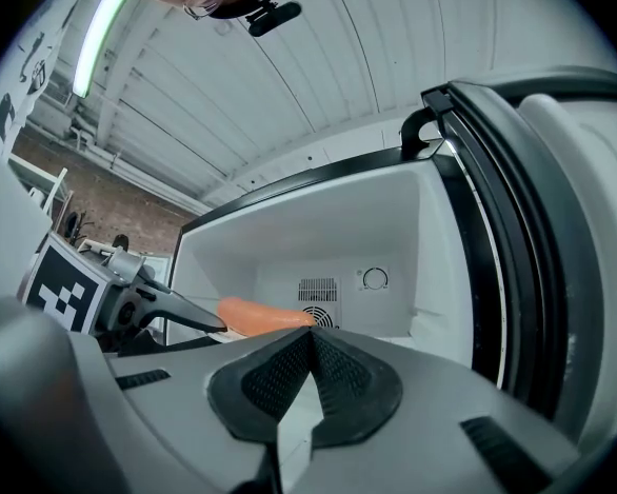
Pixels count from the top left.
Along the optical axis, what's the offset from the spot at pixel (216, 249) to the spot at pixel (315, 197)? -5.1 inches
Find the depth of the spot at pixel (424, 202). 4.3 inches
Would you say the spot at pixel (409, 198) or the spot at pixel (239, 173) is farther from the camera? the spot at pixel (239, 173)
